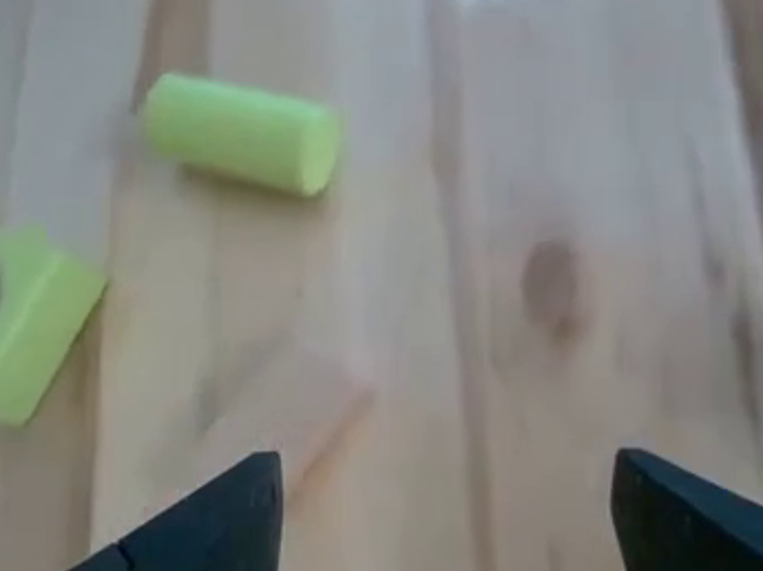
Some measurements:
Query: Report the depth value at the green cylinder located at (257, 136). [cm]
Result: 23.1
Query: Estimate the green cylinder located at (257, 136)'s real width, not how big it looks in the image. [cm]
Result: 2.8
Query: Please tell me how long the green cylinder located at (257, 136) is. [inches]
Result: 2.7
